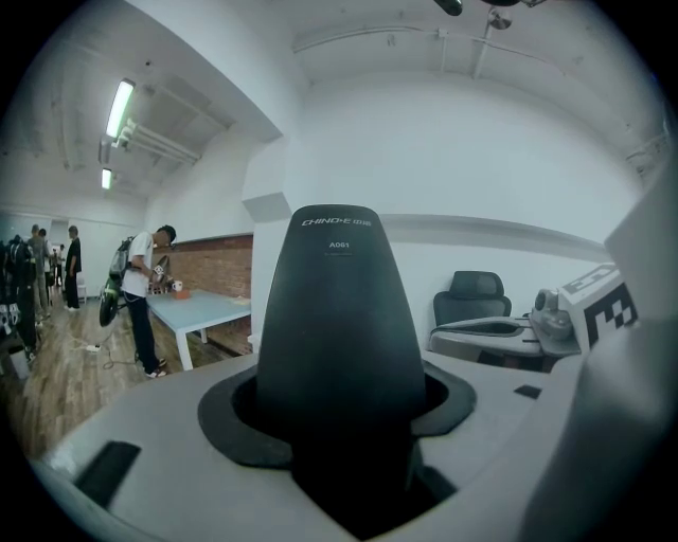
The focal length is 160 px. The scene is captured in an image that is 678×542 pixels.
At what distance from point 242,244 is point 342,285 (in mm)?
1784

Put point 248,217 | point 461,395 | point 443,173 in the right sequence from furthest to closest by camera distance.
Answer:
point 248,217
point 443,173
point 461,395

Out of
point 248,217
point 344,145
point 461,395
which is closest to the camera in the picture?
point 461,395

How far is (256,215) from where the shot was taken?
1.143 m

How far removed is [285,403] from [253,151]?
1616 mm

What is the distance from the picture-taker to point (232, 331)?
5.039ft

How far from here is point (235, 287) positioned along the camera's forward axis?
1526 millimetres

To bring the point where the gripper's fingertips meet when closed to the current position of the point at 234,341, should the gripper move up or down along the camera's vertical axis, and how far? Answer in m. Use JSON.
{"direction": "down", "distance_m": 0.759}

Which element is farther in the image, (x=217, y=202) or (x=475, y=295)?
(x=217, y=202)

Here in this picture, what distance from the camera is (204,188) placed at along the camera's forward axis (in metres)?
1.603

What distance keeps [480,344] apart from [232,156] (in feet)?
8.046

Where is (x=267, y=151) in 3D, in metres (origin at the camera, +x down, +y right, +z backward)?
(-0.923, -0.569, -1.012)

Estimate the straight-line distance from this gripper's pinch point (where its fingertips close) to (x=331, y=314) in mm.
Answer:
53

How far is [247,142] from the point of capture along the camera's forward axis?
1.412 meters

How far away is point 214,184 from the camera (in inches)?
60.55

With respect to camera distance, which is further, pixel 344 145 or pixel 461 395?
pixel 344 145

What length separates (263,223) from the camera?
1.184m

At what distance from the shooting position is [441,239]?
980mm

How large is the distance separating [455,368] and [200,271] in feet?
8.429

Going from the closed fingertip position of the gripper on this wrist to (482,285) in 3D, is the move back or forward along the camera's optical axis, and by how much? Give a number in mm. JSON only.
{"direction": "forward", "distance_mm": 686}

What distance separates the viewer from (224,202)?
4.759 feet

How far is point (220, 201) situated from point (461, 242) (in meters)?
2.317

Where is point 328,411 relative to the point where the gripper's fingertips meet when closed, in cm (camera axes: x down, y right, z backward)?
(0.3, -1.3, 5.9)

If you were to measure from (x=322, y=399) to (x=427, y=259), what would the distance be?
1.133 meters

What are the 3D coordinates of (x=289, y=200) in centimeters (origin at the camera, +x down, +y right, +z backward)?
(-48.1, -35.1, -102.4)

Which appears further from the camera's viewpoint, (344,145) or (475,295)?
(344,145)

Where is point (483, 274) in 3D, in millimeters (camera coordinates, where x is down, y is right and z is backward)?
(30, 912, -818)
